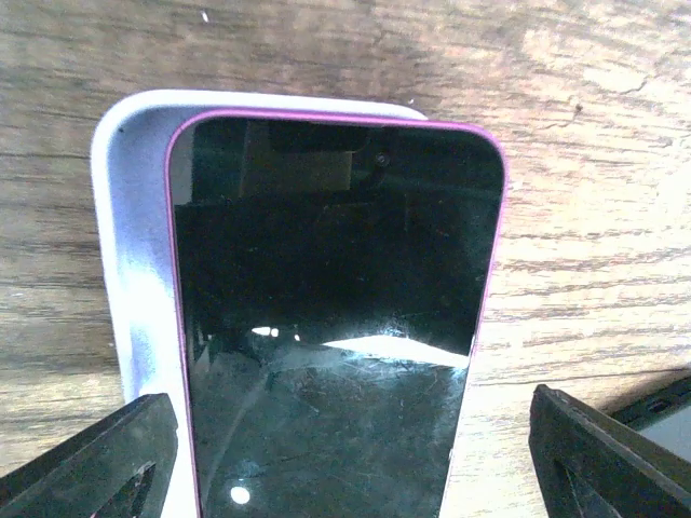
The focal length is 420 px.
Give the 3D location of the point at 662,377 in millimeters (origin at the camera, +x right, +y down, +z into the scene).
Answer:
(138, 50, 184)

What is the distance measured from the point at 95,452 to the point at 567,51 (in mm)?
140

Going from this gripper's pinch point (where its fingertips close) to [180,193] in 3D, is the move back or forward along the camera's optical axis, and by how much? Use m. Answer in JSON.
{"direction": "back", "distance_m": 0.017}

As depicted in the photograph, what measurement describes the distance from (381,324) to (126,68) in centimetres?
7.5

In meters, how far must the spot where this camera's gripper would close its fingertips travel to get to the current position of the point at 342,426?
0.01

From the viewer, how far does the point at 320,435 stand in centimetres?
10.6

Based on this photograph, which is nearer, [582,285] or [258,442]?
[258,442]

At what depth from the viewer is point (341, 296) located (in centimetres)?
9.2

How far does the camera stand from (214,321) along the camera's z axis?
0.290ft

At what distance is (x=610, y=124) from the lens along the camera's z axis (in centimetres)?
12.7

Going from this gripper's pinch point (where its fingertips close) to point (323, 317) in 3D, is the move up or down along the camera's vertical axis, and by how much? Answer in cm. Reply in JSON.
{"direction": "up", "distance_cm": 2.3}

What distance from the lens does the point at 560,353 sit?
15.7cm

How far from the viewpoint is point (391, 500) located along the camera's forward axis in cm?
12.1

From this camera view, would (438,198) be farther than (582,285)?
No

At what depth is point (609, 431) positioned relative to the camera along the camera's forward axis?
2.75 inches

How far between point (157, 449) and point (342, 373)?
0.04 metres

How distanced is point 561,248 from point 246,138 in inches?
4.29

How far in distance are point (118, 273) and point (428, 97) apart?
84mm

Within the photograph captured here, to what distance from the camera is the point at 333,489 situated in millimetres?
114

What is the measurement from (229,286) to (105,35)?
0.05m

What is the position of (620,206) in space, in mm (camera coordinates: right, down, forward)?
(90, -19, 140)

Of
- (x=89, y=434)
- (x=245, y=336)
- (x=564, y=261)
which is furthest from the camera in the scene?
(x=564, y=261)

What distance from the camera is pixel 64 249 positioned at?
0.301 ft

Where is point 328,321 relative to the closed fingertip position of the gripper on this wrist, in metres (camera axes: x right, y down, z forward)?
(-0.005, -0.022, -0.001)

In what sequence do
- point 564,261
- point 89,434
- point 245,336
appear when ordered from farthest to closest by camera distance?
point 564,261 → point 245,336 → point 89,434

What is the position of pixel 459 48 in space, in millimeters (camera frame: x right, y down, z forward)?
(27, -53, 104)
